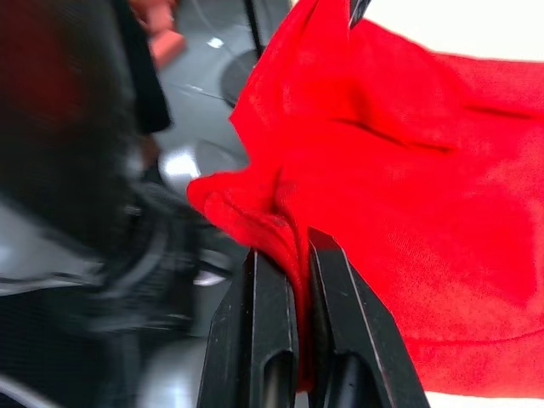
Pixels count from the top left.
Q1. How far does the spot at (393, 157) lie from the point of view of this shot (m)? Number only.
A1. 0.141

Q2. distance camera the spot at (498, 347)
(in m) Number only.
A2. 0.098

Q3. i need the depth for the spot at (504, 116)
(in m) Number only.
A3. 0.180

